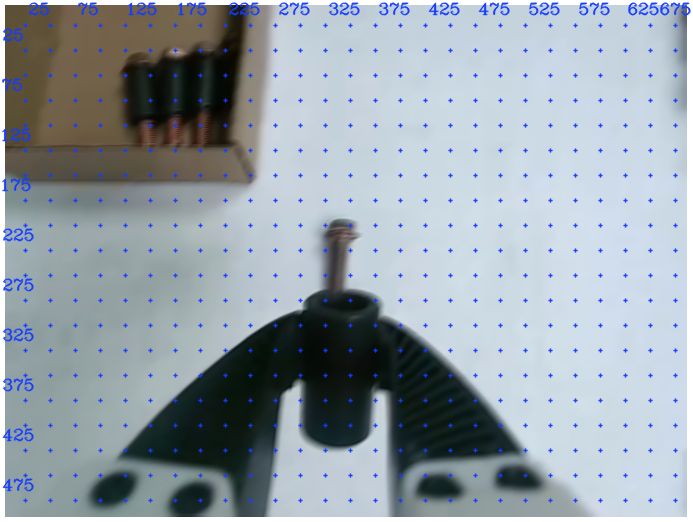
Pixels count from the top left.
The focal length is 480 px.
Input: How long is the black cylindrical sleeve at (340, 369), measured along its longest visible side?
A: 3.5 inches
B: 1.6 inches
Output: B
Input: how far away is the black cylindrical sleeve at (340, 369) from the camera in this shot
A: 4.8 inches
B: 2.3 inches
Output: A
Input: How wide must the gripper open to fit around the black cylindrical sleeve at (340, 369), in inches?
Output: 0.7 inches
